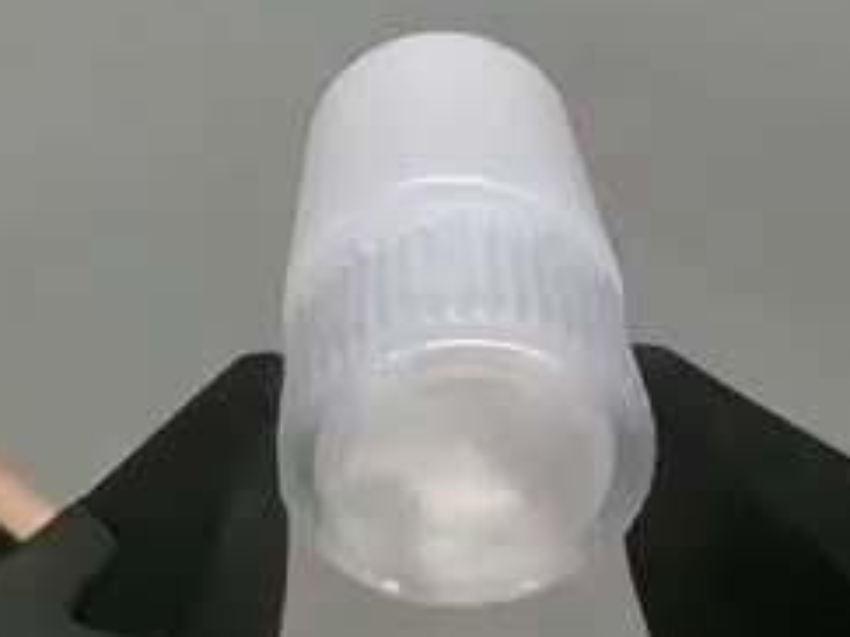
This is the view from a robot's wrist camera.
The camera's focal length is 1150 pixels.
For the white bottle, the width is 29 mm.
